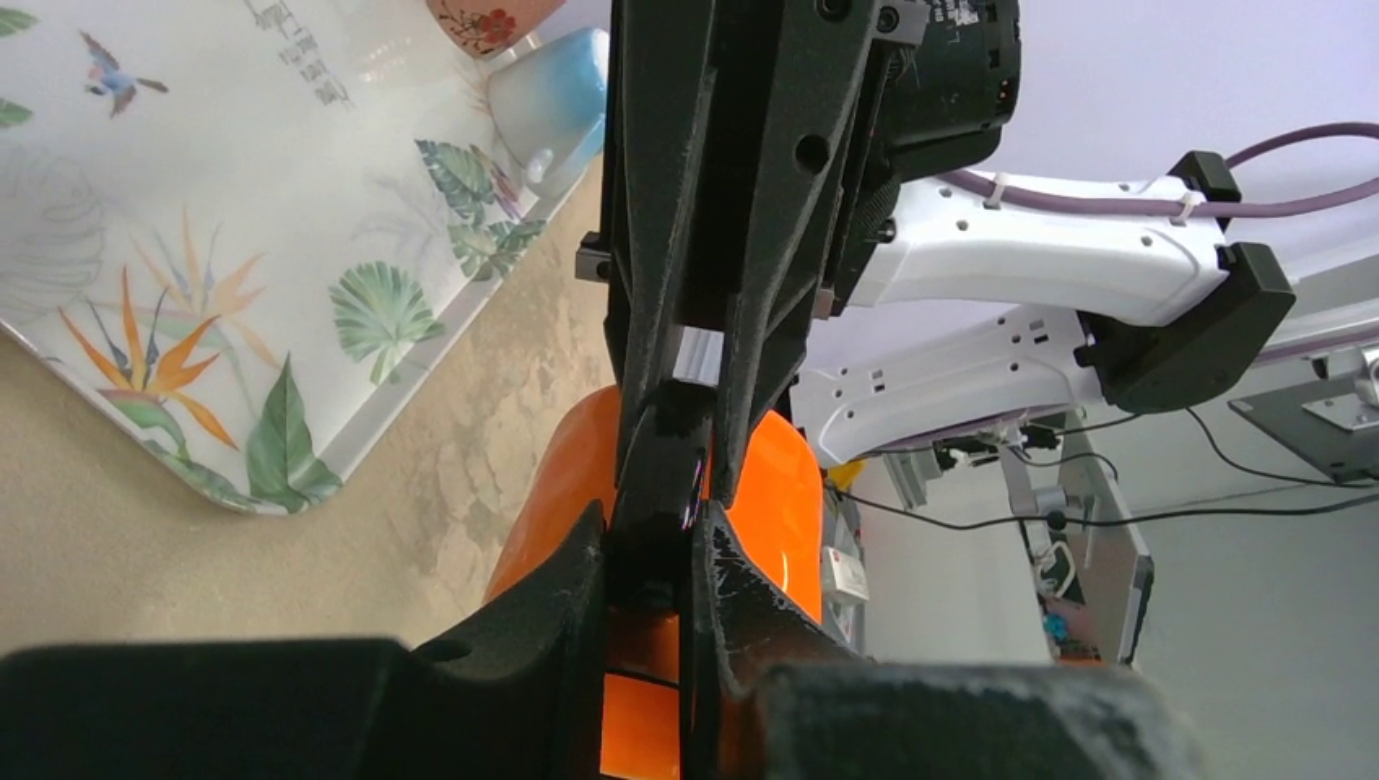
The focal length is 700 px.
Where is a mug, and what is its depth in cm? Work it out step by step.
Pixel: (548, 93)
Endpoints: (535, 50), (591, 160)
Apparent size = √((591 − 535)² + (160 − 50)²) = 123 px
True size ≈ 9.0 cm
Depth = focal length × true size / apparent size = 700 × 9.0 / 123 = 51.2 cm
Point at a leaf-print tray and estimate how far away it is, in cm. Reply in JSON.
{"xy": [275, 218], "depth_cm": 33.1}
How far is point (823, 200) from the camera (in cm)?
18.2
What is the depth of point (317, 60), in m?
0.375
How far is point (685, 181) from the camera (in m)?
0.157
